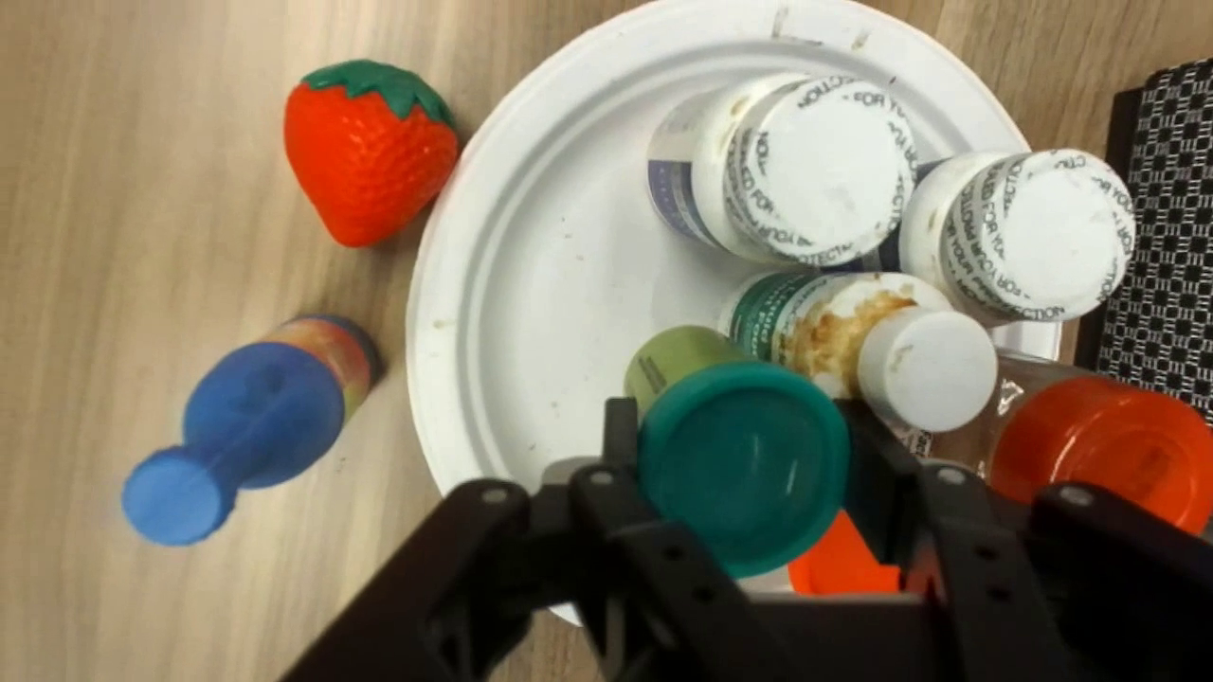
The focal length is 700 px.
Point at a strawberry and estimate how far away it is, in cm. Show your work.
Position in the image: (371, 152)
Endpoints: (300, 186), (442, 98)
Size in the image = √((442 − 300)² + (186 − 98)²) = 167 px
Physical size ≈ 4.4 cm
Depth = focal length × physical size / size in the image = 700 × 4.4 / 167 = 18.4 cm
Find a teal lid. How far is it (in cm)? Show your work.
Position in the image: (743, 474)
Endpoints: (669, 389), (827, 529)
Size in the image = √((827 − 669)² + (529 − 389)²) = 211 px
Physical size ≈ 4.8 cm
Depth = focal length × physical size / size in the image = 700 × 4.8 / 211 = 15.9 cm
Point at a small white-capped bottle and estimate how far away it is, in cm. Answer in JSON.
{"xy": [925, 369], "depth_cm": 14.8}
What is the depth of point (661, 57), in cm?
20.1
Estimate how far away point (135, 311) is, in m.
0.215
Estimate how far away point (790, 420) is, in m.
0.155
